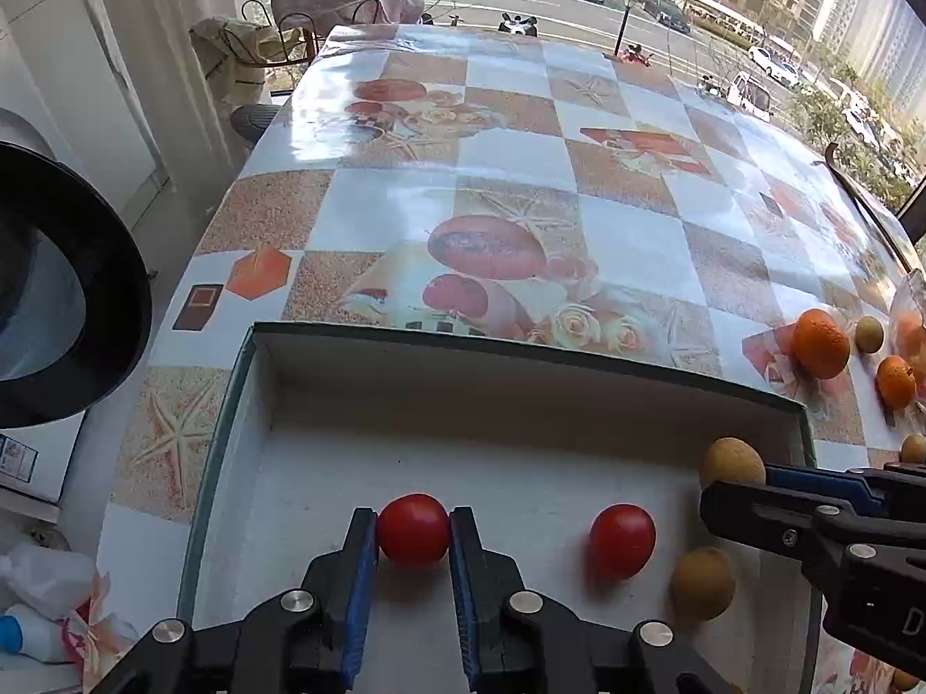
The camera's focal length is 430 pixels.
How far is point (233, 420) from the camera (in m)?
0.12
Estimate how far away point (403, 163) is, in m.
0.20
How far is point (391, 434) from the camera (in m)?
0.15
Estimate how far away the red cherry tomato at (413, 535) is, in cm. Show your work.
True span ~ 2.2 cm
Opposite edges: (410, 494), (416, 569)
Span in pixels = sqrt((416 - 410)**2 + (569 - 494)**2) = 75 px
Distance from the camera = focal length * true span / span in pixels = 430 * 2.2 / 75 = 12.6 cm
